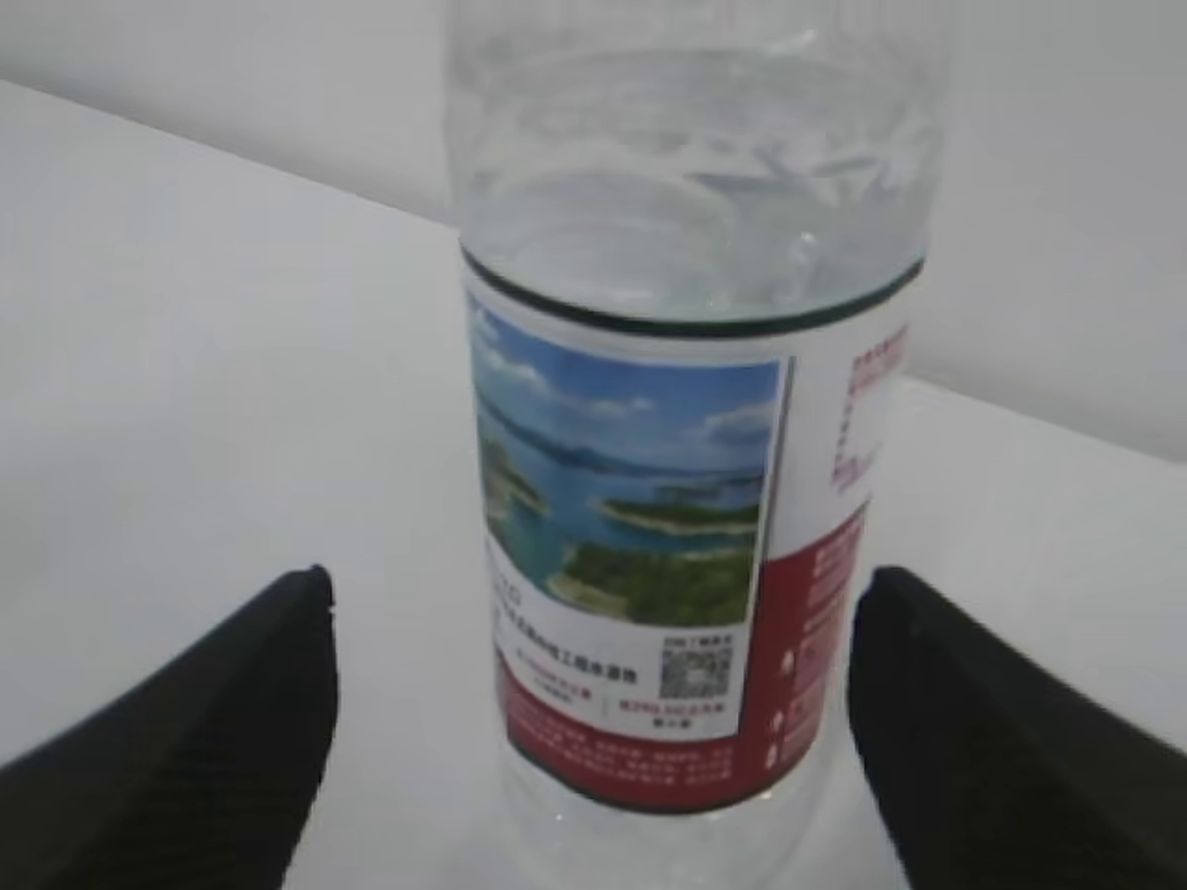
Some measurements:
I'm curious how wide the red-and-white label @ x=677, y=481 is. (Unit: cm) 5.5 cm
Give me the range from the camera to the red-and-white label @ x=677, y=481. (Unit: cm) 11.3 cm
